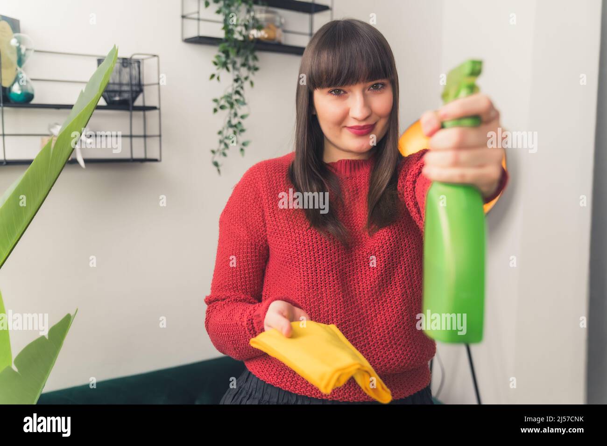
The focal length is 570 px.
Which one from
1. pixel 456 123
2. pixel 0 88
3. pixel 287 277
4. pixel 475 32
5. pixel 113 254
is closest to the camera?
pixel 456 123

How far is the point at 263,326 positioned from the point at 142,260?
0.89 meters

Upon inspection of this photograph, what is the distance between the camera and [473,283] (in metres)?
0.49

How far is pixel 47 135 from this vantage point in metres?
1.43

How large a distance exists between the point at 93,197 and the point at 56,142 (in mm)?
588

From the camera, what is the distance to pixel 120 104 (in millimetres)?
1497

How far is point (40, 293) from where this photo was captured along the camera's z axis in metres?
1.47

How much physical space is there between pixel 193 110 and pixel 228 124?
11 centimetres

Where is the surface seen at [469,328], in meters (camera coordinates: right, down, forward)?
(0.14, 0.09, 0.49)

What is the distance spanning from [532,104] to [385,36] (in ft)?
2.05

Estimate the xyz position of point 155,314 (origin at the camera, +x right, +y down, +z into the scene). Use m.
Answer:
(-0.44, 0.27, 1.70)

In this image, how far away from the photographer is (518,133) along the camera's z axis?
166cm

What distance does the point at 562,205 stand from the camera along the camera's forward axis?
5.46 ft

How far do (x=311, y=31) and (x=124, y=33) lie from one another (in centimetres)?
63

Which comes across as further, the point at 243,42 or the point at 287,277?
the point at 243,42

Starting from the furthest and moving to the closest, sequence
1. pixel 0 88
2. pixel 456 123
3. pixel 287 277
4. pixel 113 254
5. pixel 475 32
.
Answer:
1. pixel 475 32
2. pixel 113 254
3. pixel 0 88
4. pixel 287 277
5. pixel 456 123

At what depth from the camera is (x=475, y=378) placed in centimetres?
172

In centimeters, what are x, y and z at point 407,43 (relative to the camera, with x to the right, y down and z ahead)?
(37, -64, 202)

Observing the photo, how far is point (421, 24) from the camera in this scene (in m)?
2.02

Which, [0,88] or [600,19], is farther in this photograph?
[600,19]

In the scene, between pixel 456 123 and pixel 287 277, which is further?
pixel 287 277

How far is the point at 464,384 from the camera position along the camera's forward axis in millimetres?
1936

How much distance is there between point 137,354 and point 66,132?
35.6 inches
